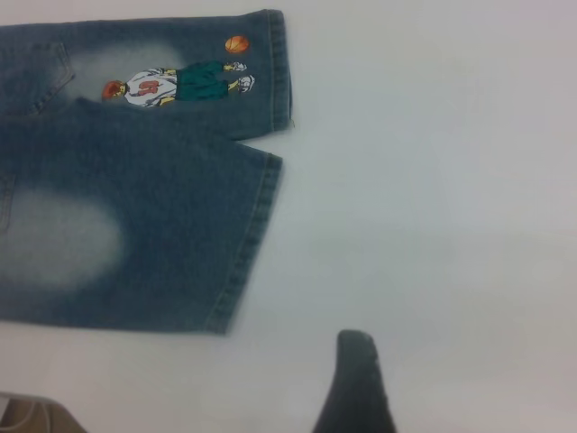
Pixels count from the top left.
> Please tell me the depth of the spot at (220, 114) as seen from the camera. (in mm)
Looks like 572 millimeters.
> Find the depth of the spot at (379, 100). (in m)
Somewhere near 0.562 meters.
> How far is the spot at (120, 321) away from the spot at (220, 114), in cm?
Somewhere around 23.7 centimeters.
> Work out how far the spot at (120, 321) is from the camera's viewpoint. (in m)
Close to 0.455 meters.
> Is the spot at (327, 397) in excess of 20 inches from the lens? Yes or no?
No.
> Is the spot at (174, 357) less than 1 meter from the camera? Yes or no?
Yes.
